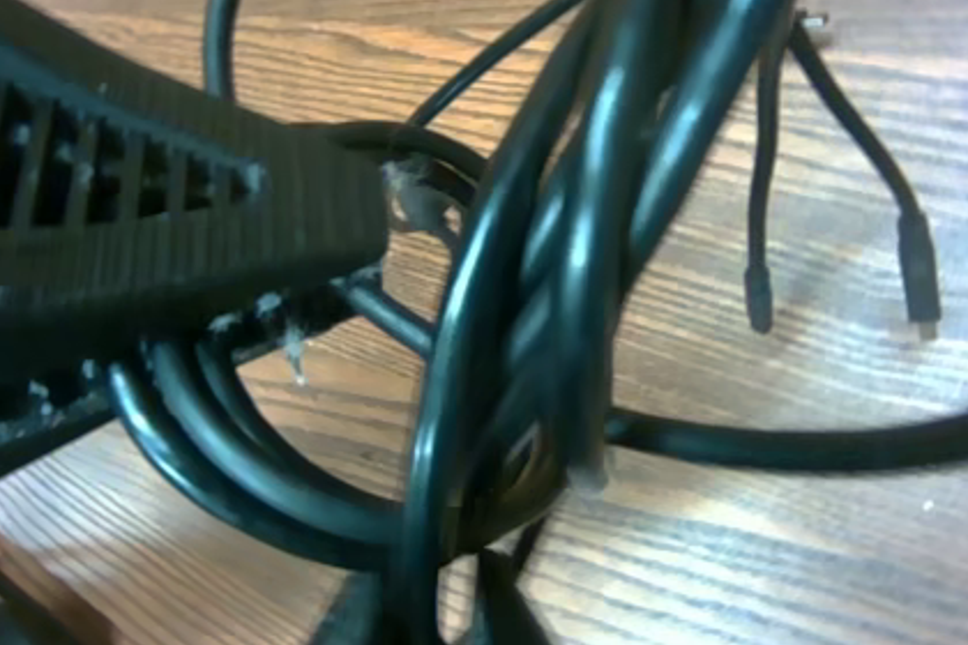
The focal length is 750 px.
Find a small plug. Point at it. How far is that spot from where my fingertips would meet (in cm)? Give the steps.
Where the fingertips would meet: pixel (448, 584), depth ≈ 9.5 cm
Small plug: pixel (913, 236), depth ≈ 24.1 cm
Forward = object depth - fingertip depth = 24.1 - 9.5 = 14.6 cm
Right of the fingertips ≈ 15.1 cm
Down from the fingertips ≈ -5.9 cm
Straight-line distance = √(forward² + right² + down²) = √(14.6² + 15.1² + (-5.9)²) = 21.8 cm
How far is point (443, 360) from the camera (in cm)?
7.7
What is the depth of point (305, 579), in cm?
34.6
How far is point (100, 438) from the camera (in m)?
0.439
